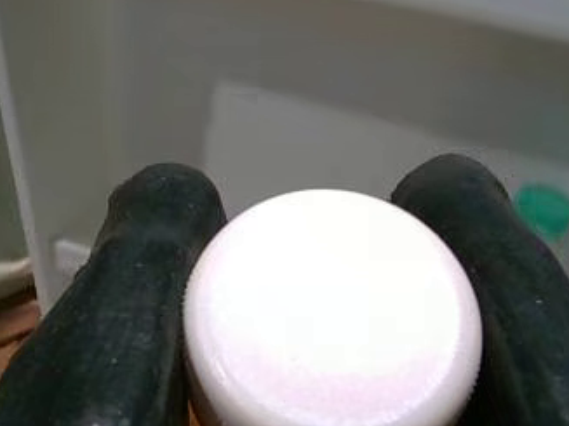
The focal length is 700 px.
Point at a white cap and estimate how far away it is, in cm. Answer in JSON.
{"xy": [333, 326], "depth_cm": 6.5}
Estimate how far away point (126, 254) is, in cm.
7.1
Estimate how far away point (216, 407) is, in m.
0.063
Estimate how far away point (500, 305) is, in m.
0.067
